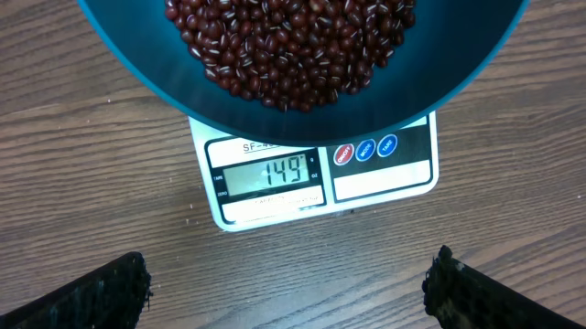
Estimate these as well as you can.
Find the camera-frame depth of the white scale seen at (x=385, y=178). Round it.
20 cm.
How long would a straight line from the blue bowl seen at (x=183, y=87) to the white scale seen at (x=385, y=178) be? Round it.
14 cm.
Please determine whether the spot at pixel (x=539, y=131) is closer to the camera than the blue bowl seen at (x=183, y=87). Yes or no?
No.
